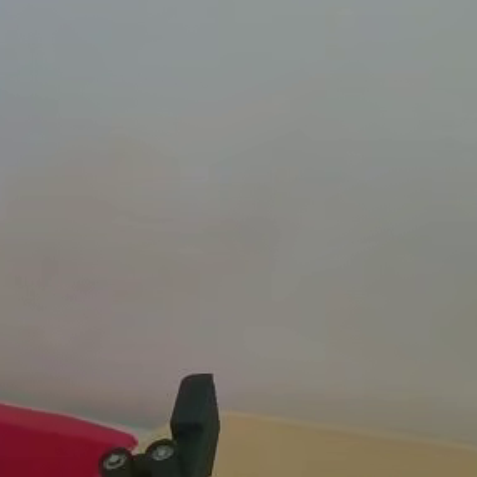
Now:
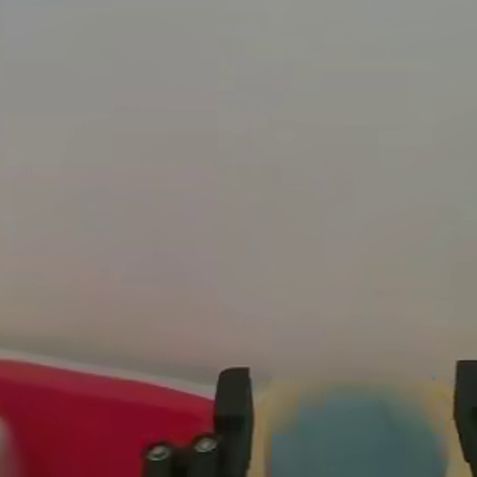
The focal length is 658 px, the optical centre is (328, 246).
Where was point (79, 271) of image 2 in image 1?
[18, 316]
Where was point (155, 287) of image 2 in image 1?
[87, 334]
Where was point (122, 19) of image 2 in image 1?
[72, 103]
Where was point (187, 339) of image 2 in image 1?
[113, 383]
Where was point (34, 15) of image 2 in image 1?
out of view
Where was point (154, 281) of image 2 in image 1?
[86, 328]
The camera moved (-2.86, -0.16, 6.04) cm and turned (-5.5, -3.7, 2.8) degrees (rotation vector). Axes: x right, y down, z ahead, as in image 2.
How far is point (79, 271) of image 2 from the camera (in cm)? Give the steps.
Same point in image 1: (18, 316)
Lens distortion: small
With the camera's turn undone = (18, 316) rotated by (5.5, 3.7, -2.8) degrees = (72, 265)
Disparity in x = 72 - 79 = -7 px, too small to triangulate
Depth ≈ 42.8 cm
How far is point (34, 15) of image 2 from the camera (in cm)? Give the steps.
Same point in image 1: out of view, so can't triangulate
Depth ≈ 34.1 cm
